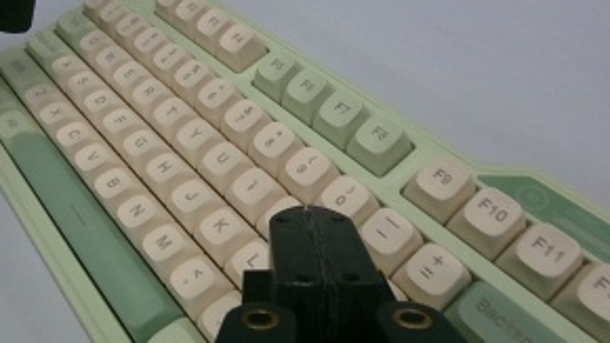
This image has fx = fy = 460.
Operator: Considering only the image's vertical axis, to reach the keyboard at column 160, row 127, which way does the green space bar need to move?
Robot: Up.
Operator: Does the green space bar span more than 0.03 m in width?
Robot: No.
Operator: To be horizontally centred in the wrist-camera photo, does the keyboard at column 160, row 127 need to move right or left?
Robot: Right.
